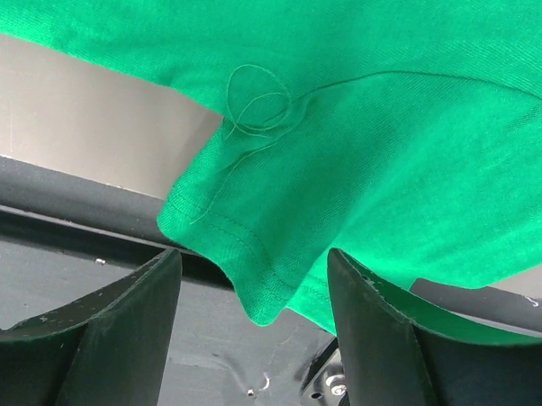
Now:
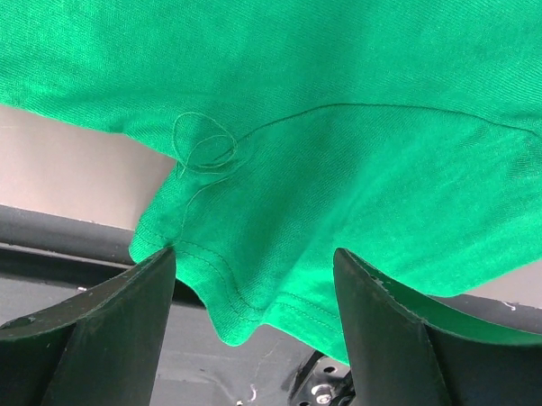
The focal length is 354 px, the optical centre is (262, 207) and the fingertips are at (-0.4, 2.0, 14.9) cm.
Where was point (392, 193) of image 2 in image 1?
[434, 174]
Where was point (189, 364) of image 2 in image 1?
[203, 348]
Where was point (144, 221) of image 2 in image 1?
[179, 187]
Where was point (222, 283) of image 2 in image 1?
[252, 259]
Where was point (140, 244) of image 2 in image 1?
[170, 213]
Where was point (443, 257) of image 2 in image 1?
[476, 246]
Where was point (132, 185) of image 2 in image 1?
[170, 146]
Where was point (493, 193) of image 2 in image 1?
[536, 179]
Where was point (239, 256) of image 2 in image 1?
[274, 231]
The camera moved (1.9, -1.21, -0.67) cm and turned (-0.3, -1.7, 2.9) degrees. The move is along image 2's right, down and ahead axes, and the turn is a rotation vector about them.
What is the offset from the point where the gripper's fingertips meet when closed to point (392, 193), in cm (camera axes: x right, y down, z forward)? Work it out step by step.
Match in image 1: (434, 174)
Lens distortion: small
With the camera's turn undone = (434, 174) rotated by (0.3, 1.7, -2.9) degrees = (445, 163)
Shift in x = 445 - 392 = 53 px
Pixels from centre = 445 - 262 = 183 px
Depth = (focal length * move right - pixels from centre * move ahead) / shift = (354 * 1.9 - 183 * (-0.67)) / 53 = (672.6 - (-122.61)) / 53 = 795.21 / 53 = 15.0 cm
Right of the camera = (x - centre x) * depth / focal length = (392 - 262) * 15.0 / 354 = 5.5 cm
Down from the camera = (y - centre y) * depth / focal length = (193 - 207) * 15.0 / 354 = -0.6 cm
From the fingertips = (right, down, depth) - fingertips = (5.5, -0.6, 15.0) - (-0.4, 2.0, 14.9) = (5.9, -2.6, 0.1) cm
Between the fingers? no
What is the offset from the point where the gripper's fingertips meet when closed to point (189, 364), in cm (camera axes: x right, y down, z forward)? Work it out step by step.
Match in image 1: (203, 348)
Lens distortion: small
With the camera's turn undone = (203, 348) rotated by (0.3, 1.7, -2.9) degrees = (221, 348)
Shift in x = 221 - 189 = 32 px
Pixels from centre = 221 - 262 = -41 px
Depth = (focal length * move right - pixels from centre * move ahead) / shift = (354 * 1.9 - (-41) * (-0.67)) / 32 = (672.6 - 27.47) / 32 = 645.13 / 32 = 20.2 cm
Right of the camera = (x - centre x) * depth / focal length = (189 - 262) * 20.2 / 354 = -4.2 cm
Down from the camera = (y - centre y) * depth / focal length = (364 - 207) * 20.2 / 354 = 9.0 cm
From the fingertips = (right, down, depth) - fingertips = (-4.2, 9.0, 20.2) - (-0.4, 2.0, 14.9) = (-3.8, 7.0, 5.3) cm
Between the fingers? no
